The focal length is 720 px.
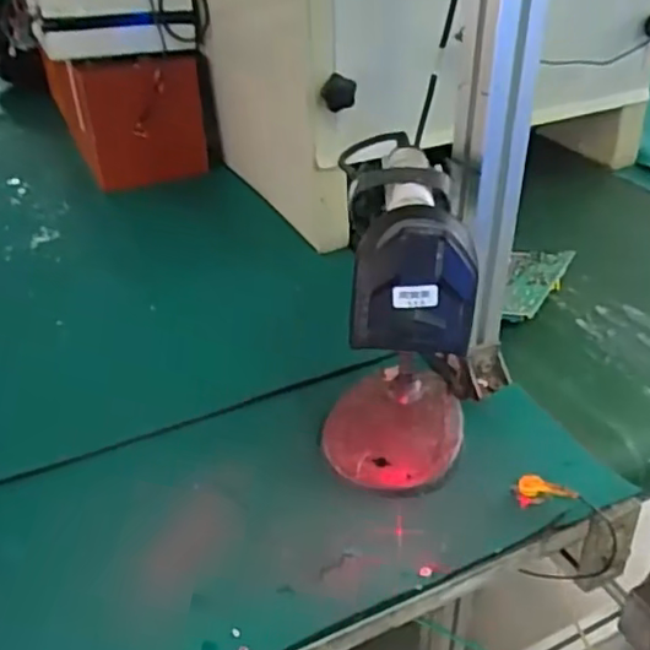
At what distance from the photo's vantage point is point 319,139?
2.475 feet

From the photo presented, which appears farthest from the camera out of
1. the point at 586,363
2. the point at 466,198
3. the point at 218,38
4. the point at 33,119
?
the point at 33,119

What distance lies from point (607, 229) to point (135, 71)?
2.100 feet

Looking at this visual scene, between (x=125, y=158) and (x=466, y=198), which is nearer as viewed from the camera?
(x=466, y=198)

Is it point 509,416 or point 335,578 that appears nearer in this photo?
point 335,578

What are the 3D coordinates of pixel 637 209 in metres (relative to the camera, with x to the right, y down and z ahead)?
(0.396, -0.147, 0.921)

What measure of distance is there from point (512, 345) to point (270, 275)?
286mm

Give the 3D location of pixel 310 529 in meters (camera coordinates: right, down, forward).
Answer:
(-0.010, 0.140, 0.495)

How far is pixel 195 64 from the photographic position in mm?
978

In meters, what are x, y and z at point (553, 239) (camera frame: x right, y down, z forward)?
(0.295, -0.110, 0.936)

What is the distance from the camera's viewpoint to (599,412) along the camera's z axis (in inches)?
23.42

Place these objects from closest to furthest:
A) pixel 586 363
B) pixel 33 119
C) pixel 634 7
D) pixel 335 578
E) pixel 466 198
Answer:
1. pixel 335 578
2. pixel 466 198
3. pixel 586 363
4. pixel 634 7
5. pixel 33 119

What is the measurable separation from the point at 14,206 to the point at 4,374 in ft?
1.40

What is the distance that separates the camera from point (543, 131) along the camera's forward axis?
102.1cm

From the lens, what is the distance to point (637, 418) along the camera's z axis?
588mm

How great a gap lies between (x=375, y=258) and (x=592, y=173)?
67.6 cm

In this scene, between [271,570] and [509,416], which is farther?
[509,416]

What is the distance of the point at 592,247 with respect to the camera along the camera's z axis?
0.91 m

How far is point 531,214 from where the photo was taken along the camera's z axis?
965mm

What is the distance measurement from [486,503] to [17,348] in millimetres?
415

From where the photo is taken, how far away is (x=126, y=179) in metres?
1.00

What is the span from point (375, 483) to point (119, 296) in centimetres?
36.6

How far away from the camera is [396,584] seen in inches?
18.17
